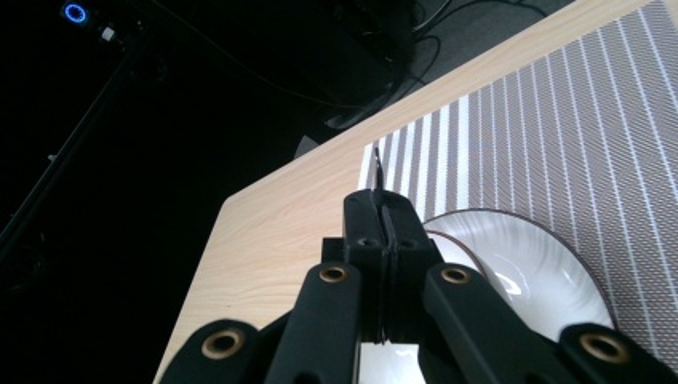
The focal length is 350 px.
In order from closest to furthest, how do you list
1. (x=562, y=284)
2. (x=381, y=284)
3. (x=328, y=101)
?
(x=381, y=284), (x=562, y=284), (x=328, y=101)

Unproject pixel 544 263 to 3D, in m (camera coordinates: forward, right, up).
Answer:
(0.215, 0.128, -0.045)

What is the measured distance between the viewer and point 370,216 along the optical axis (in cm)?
9.9

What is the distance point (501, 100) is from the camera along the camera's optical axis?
322 millimetres

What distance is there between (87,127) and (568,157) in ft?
4.43

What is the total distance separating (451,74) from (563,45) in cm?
11.9

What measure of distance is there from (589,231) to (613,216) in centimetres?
1.5

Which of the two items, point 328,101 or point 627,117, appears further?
point 328,101

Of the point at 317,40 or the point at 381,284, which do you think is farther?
the point at 317,40

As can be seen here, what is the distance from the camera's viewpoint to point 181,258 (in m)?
1.30

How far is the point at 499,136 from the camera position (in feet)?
1.00

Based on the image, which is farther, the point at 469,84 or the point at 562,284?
the point at 469,84

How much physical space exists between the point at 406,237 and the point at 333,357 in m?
0.04

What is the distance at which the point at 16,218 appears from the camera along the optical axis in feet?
3.23

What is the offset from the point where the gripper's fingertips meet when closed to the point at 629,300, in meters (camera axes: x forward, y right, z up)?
(0.076, 0.150, -0.052)

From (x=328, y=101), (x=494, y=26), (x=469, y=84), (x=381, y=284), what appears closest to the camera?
(x=381, y=284)

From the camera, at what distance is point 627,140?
225mm

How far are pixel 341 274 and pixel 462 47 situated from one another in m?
1.74

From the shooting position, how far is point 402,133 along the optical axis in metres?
0.41

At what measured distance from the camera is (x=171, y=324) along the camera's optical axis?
123.7 centimetres

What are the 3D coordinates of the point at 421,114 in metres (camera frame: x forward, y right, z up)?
(0.405, 0.096, 0.090)

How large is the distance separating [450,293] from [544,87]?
295 millimetres

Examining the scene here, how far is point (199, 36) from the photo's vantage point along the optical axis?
1409 millimetres

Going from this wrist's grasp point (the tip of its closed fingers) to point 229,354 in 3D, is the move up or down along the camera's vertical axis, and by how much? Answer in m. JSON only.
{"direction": "down", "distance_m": 0.018}

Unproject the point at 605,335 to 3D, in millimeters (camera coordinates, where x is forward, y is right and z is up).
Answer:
(55, 43, -23)

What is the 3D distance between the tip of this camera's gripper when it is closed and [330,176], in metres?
0.39

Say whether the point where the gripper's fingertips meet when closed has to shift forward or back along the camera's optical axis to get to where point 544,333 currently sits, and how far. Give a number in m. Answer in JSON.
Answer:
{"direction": "forward", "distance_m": 0.093}
